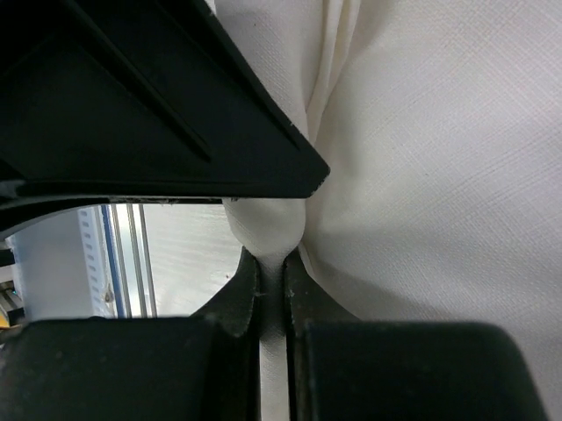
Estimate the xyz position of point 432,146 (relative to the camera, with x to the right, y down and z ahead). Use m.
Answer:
(0.048, -0.020, 0.106)

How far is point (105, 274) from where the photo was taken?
0.31 metres

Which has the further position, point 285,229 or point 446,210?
point 285,229

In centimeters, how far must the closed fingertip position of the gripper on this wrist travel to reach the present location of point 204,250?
6.9

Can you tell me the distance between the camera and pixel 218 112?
86 mm

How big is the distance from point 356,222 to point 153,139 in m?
0.08

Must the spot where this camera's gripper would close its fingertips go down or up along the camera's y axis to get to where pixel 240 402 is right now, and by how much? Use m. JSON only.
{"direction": "down", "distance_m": 0.017}

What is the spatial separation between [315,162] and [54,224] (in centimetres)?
41.6

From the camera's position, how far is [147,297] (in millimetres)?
265

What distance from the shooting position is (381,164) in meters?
0.12

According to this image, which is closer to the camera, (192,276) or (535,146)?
(535,146)

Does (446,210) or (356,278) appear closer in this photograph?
(446,210)

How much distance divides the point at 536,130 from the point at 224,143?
0.264ft

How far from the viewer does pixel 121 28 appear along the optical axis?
76mm

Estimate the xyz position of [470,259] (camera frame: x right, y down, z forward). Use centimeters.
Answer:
(5.8, 1.5, 10.4)

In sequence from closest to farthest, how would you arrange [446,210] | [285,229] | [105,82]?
[105,82] → [446,210] → [285,229]

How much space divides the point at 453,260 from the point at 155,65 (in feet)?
0.33

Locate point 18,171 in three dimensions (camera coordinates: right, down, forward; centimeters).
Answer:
(-5.3, -0.8, 6.9)

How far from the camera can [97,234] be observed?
0.31 meters

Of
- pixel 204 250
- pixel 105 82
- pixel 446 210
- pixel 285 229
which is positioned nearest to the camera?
pixel 105 82

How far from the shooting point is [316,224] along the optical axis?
142 millimetres

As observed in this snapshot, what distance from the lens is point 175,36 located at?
82 millimetres

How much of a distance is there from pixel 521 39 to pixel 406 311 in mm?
89

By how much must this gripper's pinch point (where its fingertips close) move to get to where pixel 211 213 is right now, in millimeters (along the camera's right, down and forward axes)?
(-36, -19, 43)

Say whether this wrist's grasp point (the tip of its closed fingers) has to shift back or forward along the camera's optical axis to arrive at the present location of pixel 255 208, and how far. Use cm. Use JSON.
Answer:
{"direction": "back", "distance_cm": 2.4}

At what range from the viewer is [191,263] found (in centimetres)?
21.5

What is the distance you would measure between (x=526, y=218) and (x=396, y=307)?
5.2 cm
